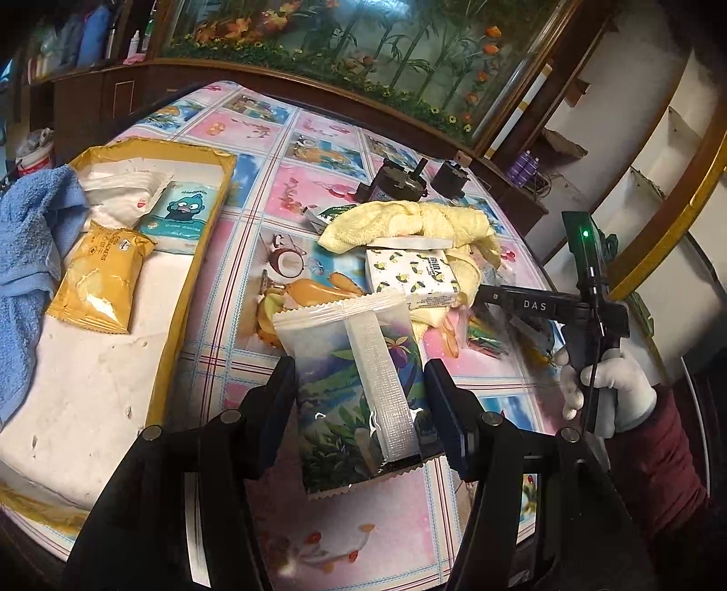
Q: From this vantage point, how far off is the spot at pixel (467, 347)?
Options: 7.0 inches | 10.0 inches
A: 10.0 inches
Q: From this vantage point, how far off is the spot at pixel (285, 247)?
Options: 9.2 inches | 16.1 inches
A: 9.2 inches
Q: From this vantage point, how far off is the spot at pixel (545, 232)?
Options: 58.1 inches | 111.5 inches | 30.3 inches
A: 58.1 inches
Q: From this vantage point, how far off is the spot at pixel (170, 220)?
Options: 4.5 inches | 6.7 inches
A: 6.7 inches
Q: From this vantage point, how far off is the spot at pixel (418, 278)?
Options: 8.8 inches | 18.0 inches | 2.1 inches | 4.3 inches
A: 8.8 inches
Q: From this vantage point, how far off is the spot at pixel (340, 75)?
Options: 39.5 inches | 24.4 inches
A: 39.5 inches
